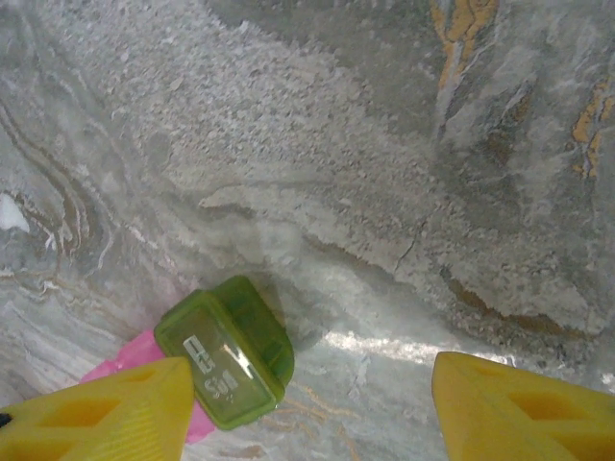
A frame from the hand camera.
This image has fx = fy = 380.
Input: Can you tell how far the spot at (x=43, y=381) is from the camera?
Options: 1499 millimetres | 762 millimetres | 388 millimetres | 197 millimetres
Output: 197 millimetres
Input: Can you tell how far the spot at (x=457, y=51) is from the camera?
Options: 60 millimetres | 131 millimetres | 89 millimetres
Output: 89 millimetres
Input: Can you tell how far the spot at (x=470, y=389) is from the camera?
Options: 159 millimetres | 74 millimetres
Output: 74 millimetres
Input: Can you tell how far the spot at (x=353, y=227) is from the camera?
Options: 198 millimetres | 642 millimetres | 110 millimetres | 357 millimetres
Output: 110 millimetres
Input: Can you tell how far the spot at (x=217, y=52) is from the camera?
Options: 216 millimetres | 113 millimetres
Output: 113 millimetres
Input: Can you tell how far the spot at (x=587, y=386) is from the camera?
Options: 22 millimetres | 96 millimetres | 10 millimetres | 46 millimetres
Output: 96 millimetres
